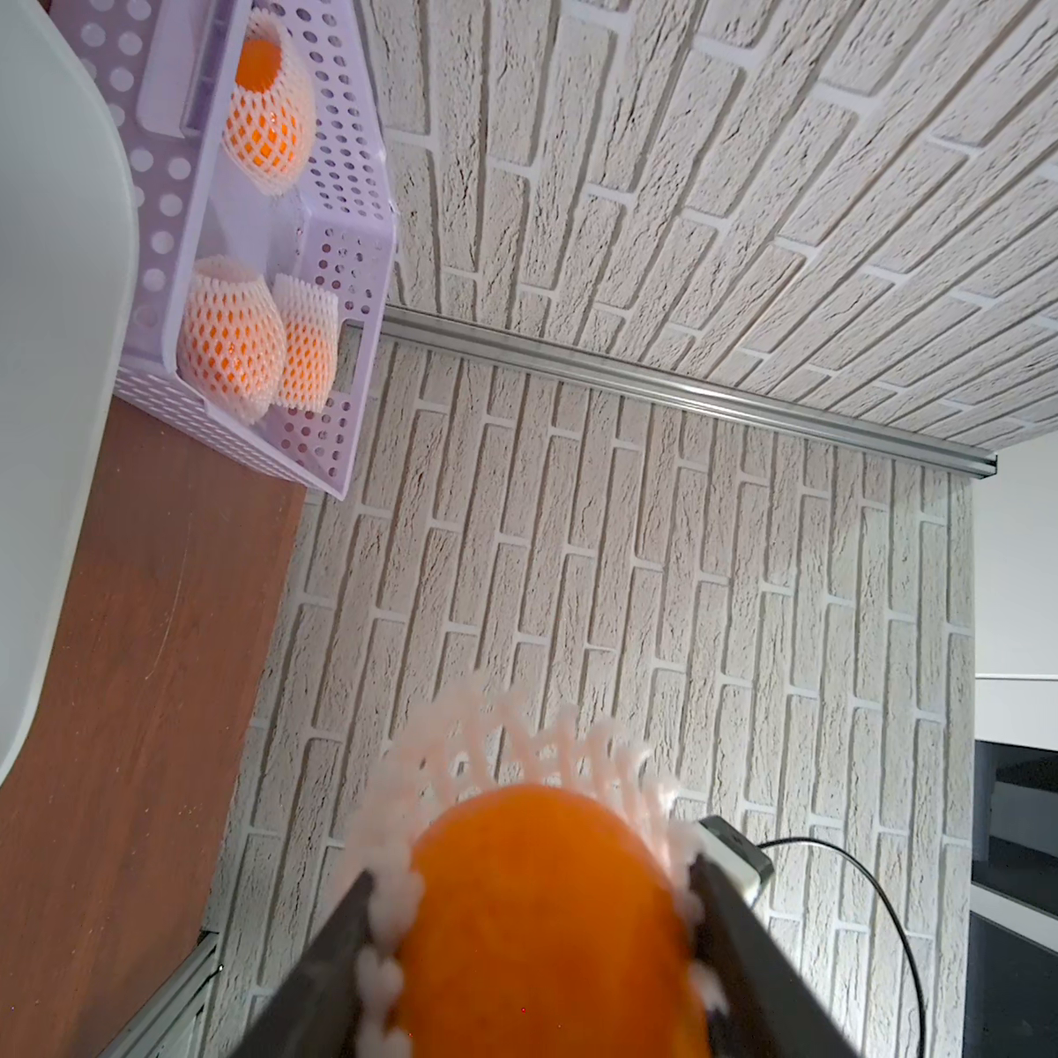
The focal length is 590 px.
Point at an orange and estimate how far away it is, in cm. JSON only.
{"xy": [542, 953], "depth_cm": 7.4}
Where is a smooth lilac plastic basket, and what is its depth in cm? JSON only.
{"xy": [160, 53], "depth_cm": 24.3}
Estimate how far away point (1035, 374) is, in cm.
67.1
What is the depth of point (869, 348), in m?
0.682
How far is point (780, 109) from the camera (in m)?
0.439
